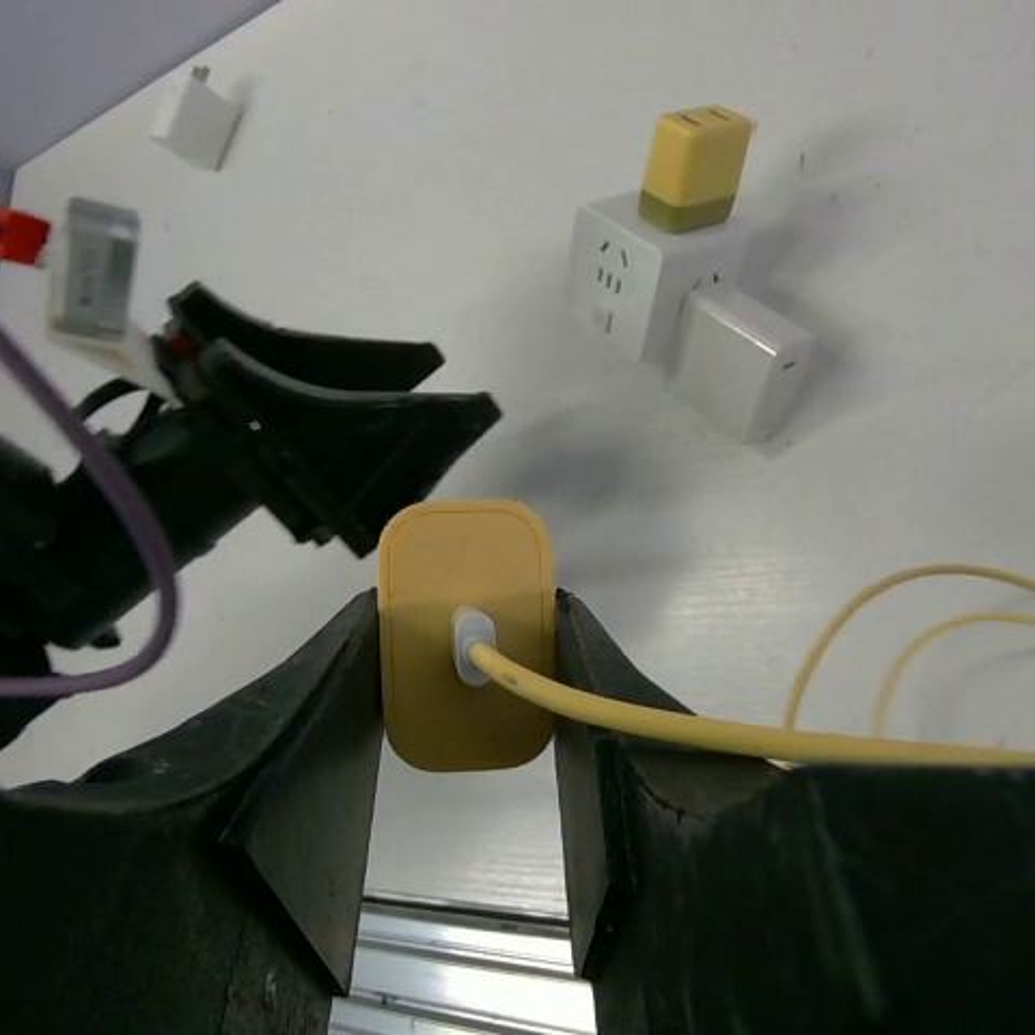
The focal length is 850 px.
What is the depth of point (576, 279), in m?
0.419
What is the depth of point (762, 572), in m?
0.398
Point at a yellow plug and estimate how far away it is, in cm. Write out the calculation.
Position in the image: (701, 145)
Edges: (650, 158), (738, 180)
Apparent size = sqrt((738 - 650)**2 + (180 - 158)**2) = 91 px
Real size ~ 4.0 cm
Depth = focal length * real size / apparent size = 850 * 4.0 / 91 = 37.4 cm
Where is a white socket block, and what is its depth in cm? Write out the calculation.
Position in the image: (635, 270)
Edges: (625, 354), (660, 232)
Apparent size = sqrt((660 - 625)**2 + (354 - 232)**2) = 127 px
Real size ~ 5.9 cm
Depth = focal length * real size / apparent size = 850 * 5.9 / 127 = 39.5 cm
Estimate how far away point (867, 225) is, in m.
0.406
